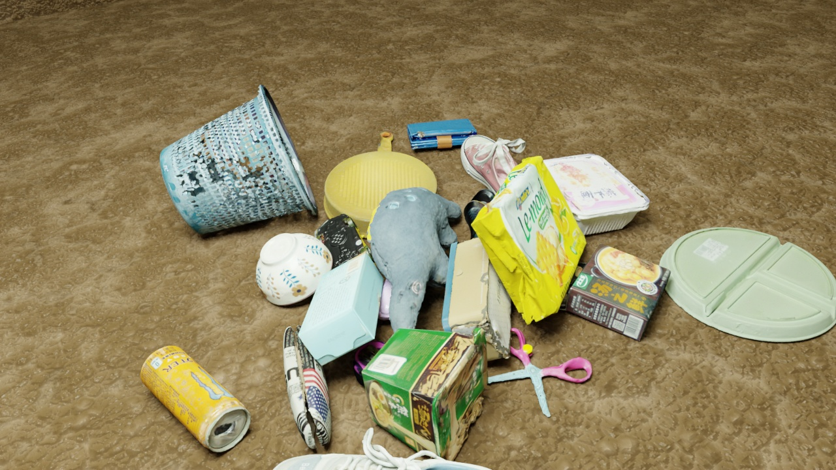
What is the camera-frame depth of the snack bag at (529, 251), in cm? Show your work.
Opposite edges: (502, 184), (564, 297)
Real size across the line of sight ~ 17.6 cm
Size in the image = sqrt((564 - 502)**2 + (297 - 184)**2) = 129 px
Focal length ~ 600 px
Distance from the camera = focal length * real size / size in the image = 600 * 17.6 / 129 = 81.9 cm
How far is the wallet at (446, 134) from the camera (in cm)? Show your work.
Opposite edges: (408, 138), (477, 132)
Real size across the line of sight ~ 13.8 cm
Size in the image = sqrt((477 - 408)**2 + (138 - 132)**2) = 69 px
Distance from the camera = focal length * real size / size in the image = 600 * 13.8 / 69 = 120.0 cm
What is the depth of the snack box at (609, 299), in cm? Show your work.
Opposite edges: (577, 275), (655, 307)
Real size across the line of sight ~ 11.5 cm
Size in the image = sqrt((655 - 577)**2 + (307 - 275)**2) = 84 px
Distance from the camera = focal length * real size / size in the image = 600 * 11.5 / 84 = 82.1 cm
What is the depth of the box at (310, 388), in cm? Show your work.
Opposite edges: (291, 327), (318, 451)
Real size across the line of sight ~ 14.8 cm
Size in the image = sqrt((318 - 291)**2 + (451 - 327)**2) = 127 px
Distance from the camera = focal length * real size / size in the image = 600 * 14.8 / 127 = 69.9 cm
